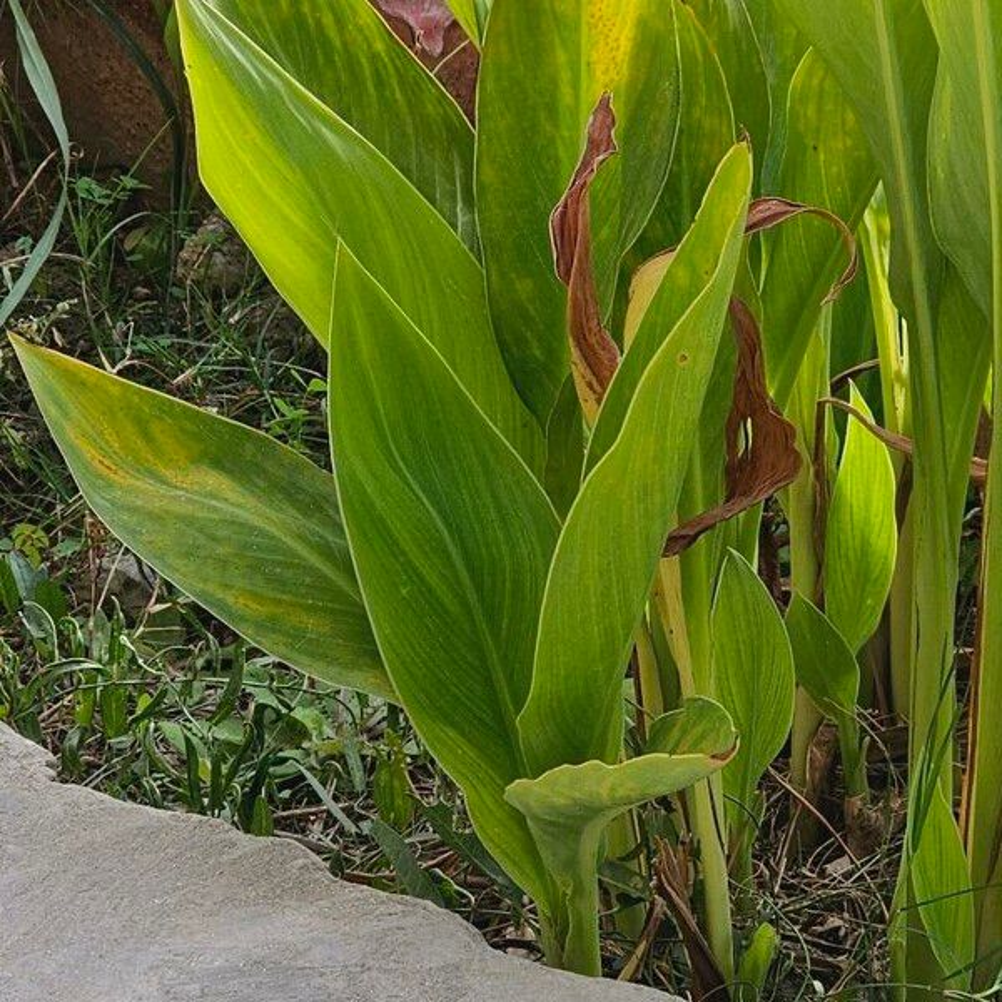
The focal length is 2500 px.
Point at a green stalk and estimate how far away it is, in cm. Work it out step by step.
Position in the image: (894, 423)
Edges: (874, 212), (904, 713)
Apparent span = √((904 − 874)² + (713 − 212)²) = 502 px
True span ≈ 33.6 cm
Distance = focal length × true span / apparent span = 2500 × 33.6 / 502 = 167.3 cm
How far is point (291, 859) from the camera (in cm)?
146.1
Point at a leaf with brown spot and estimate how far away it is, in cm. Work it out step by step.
Position in the image: (580, 266)
Edges: (590, 420), (600, 99)
Apparent span = √((600 − 590)² + (420 − 99)²) = 321 px
True span ≈ 16.4 cm
Distance = focal length × true span / apparent span = 2500 × 16.4 / 321 = 127.7 cm
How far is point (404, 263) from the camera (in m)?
1.399
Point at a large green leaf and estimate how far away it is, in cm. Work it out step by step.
Position in the image: (441, 548)
Edges: (346, 253), (536, 899)
Apparent span = √((536 − 346)² + (899 − 253)²) = 673 px
True span ≈ 36.3 cm
Distance = focal length × true span / apparent span = 2500 × 36.3 / 673 = 134.8 cm
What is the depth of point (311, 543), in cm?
143.6
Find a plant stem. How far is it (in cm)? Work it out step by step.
Position in the image: (804, 546)
Edges: (804, 837), (824, 311)
Apparent span = √((824 − 804)² + (837 − 311)²) = 526 px
True span ≈ 35.4 cm
Distance = focal length × true span / apparent span = 2500 × 35.4 / 526 = 168.3 cm
